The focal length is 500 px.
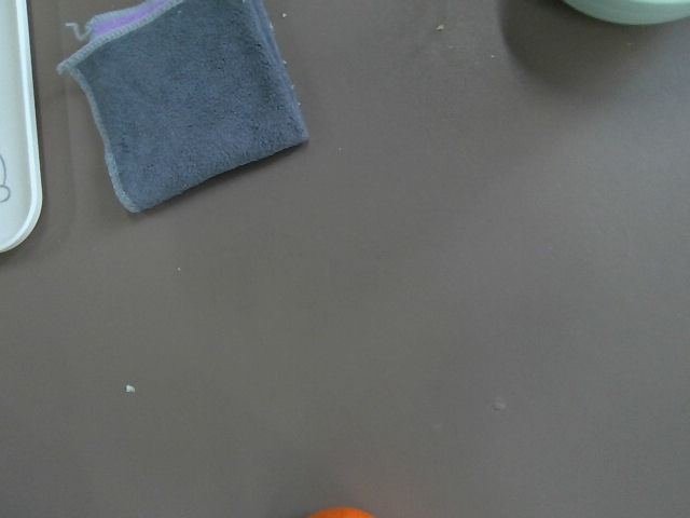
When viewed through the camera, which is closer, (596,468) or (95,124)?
(596,468)

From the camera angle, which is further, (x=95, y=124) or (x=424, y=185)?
(x=95, y=124)

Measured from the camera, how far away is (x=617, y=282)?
267 millimetres

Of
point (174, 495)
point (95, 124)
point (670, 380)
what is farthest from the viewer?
point (95, 124)

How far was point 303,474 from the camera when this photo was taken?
28.7cm

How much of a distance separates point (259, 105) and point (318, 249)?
94 millimetres

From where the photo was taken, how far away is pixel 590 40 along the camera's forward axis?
281mm

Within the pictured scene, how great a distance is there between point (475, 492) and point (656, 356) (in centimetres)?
12.0

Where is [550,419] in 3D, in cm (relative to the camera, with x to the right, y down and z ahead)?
(10.9, 8.7, 26.7)

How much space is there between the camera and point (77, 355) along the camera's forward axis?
0.319m

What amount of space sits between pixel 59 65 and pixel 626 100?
348 mm

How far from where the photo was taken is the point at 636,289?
26.5 cm

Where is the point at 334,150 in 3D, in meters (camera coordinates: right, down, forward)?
(-0.007, -0.064, 0.301)

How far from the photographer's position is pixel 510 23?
0.289m

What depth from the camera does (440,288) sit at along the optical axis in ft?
0.929

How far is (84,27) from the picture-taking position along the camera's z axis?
33.9cm

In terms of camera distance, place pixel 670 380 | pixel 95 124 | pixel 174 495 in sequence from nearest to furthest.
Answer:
pixel 670 380 → pixel 174 495 → pixel 95 124

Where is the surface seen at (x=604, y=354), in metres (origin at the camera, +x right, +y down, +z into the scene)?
(0.137, 0.052, 0.265)

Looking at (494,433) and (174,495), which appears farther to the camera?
(174,495)

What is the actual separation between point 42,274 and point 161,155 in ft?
0.381

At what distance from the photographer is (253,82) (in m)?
0.303

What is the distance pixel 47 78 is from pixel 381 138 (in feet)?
0.774

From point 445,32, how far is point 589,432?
23.8 centimetres
